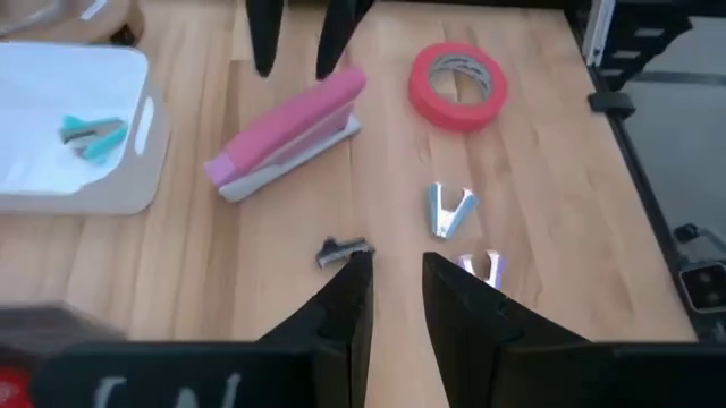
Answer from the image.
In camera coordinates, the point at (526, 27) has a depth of 0.527 m.
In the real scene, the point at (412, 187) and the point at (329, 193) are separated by 0.090 m, point to point.
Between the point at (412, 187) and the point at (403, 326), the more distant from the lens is the point at (412, 187).
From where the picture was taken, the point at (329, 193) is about 0.386 m away.
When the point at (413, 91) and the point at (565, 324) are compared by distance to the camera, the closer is the point at (565, 324).
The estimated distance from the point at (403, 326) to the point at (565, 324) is 0.160 m.
